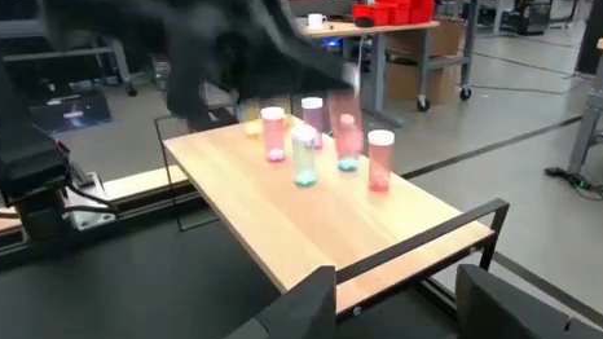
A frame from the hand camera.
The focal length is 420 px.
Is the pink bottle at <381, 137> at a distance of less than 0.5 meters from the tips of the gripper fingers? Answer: yes
